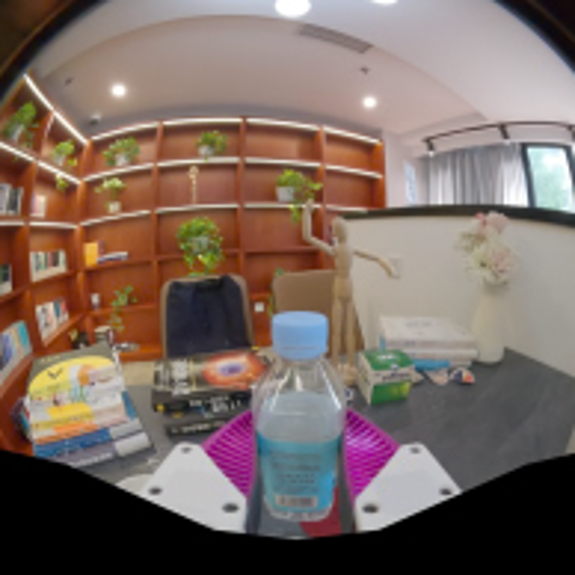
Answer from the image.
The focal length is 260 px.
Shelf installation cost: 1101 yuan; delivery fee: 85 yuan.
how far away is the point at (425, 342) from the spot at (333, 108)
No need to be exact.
2.6 meters.

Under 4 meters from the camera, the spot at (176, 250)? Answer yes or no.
Yes.

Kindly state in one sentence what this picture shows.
The picture shows a wide-angle view of a gripper at a cluttered desk, with a blue-capped bottle in front and wooden bookshelves in the background.

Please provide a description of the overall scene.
The scene shows an indoor room with a dark desk in the foreground and wooden shelves holding books and potted plants behind it. Various items rest on the desk, including stacks of books, a bottle and a wooden mannequin figure. Chairs stand behind the desk, and a curtained window is visible in the background.

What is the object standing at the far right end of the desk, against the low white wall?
It is a white vase holding pale pink and white flowers.

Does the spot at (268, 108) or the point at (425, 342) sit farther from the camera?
The spot at (268, 108).

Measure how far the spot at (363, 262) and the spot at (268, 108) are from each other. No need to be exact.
2.0 meters.

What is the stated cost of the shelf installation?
1101 yuan.

